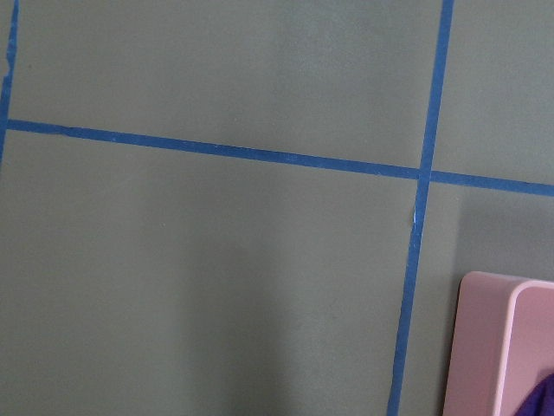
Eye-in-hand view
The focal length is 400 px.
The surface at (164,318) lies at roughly 37.0 cm from the camera.
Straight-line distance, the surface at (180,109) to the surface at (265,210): 12.3 cm.
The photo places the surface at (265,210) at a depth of 36.8 cm.
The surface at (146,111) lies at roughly 37.4 cm from the camera.
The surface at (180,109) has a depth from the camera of 37.3 cm.
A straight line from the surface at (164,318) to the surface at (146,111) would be 19.3 cm long.
